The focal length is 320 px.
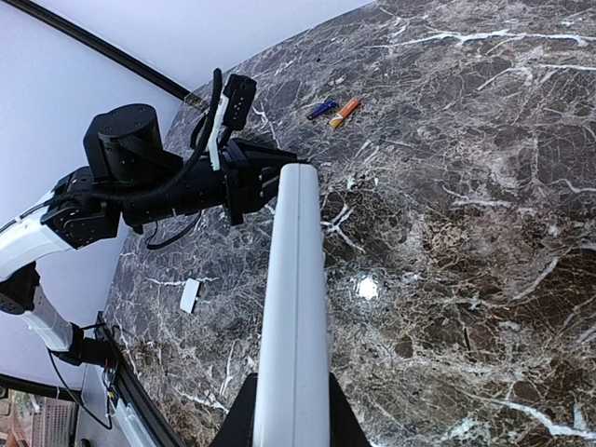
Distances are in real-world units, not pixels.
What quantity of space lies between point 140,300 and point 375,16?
2.195ft

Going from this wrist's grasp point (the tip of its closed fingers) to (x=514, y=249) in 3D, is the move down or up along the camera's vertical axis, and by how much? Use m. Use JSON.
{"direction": "up", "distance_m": 0.034}

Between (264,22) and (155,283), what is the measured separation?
55.9cm

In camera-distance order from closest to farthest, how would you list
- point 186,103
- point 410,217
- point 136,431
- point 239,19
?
1. point 410,217
2. point 136,431
3. point 239,19
4. point 186,103

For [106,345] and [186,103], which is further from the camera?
[186,103]

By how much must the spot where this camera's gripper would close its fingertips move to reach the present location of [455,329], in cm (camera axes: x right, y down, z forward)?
(11.8, 2.3, 10.5)

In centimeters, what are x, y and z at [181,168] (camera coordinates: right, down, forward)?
(-10.9, -5.6, 30.6)

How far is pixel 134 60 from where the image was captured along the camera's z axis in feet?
2.64

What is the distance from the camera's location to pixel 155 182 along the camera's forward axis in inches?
11.44

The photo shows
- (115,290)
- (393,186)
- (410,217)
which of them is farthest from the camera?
(115,290)

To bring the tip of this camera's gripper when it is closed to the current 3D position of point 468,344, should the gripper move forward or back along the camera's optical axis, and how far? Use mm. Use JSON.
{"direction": "forward", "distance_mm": 94}

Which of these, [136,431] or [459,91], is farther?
[136,431]

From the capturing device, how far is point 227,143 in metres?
0.34

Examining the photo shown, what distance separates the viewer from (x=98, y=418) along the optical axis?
0.59 meters

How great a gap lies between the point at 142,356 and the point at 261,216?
0.37m

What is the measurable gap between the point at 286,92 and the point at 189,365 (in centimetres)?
43.2

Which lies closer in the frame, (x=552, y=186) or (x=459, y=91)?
(x=552, y=186)

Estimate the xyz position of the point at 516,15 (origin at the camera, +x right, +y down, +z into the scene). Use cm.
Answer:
(24.1, -22.1, 22.8)

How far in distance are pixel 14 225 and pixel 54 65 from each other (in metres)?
0.68

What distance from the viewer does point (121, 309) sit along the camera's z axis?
2.189 feet

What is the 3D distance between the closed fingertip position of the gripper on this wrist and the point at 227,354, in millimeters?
290

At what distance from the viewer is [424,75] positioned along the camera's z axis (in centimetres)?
29.4

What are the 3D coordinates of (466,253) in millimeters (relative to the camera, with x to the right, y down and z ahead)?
(132, 22, 212)

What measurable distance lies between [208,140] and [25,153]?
28.55 inches

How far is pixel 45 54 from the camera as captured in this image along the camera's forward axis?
2.086ft

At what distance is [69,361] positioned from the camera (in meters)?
0.54

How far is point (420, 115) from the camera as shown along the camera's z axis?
11.14 inches
